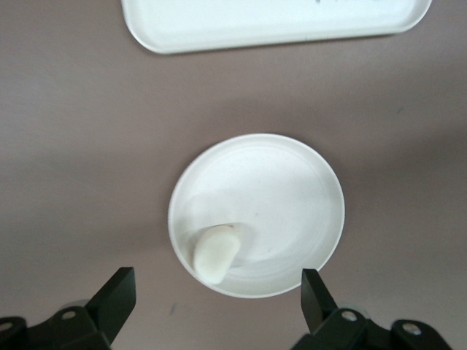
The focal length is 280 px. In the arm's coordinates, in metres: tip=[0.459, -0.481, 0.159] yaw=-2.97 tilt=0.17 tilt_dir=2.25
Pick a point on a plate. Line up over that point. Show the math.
Plate: at (281, 193)
Going straight down, the gripper lands at: (214, 199)
Gap right in the picture ≈ 0.077 m
Gap up in the picture ≈ 0.004 m
Picture right, in the arm's axes = (cos(yaw), sin(yaw)) = (cos(-2.97), sin(-2.97)) = (-0.985, -0.171)
Picture up, in the arm's axes = (-sin(yaw), cos(yaw)) = (0.171, -0.985)
Move = gap right × picture right + gap up × picture up = 0.077 × (-0.985, -0.171) + 0.004 × (0.171, -0.985) = (-0.075, -0.017) m
Goal = tip + move = (0.459, -0.481) + (-0.075, -0.017) = (0.384, -0.498) m
Distance to move = √((-0.075)² + (-0.017)²) = 0.077 m
Lined up before moving (within 0.02 m)? 0.077 ≥ 0.02, so no
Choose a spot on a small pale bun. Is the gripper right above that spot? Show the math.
Small pale bun: at (216, 253)
Going straight down, the gripper lands at: (214, 199)
Gap right in the picture ≈ -0.001 m
Gap up in the picture ≈ -0.051 m
Picture right, in the arm's axes = (cos(yaw), sin(yaw)) = (cos(-2.97), sin(-2.97)) = (-0.985, -0.171)
Picture up, in the arm's axes = (-sin(yaw), cos(yaw)) = (0.171, -0.985)
Move = gap right × picture right + gap up × picture up = -0.001 × (-0.985, -0.171) + (-0.051) × (0.171, -0.985) = (-0.008, 0.050) m
Goal = tip + move = (0.459, -0.481) + (-0.008, 0.050) = (0.451, -0.431) m
Distance to move = √((-0.008)² + 0.050²) = 0.051 m
Lined up (within 0.02 m)? 0.051 ≥ 0.02, so no
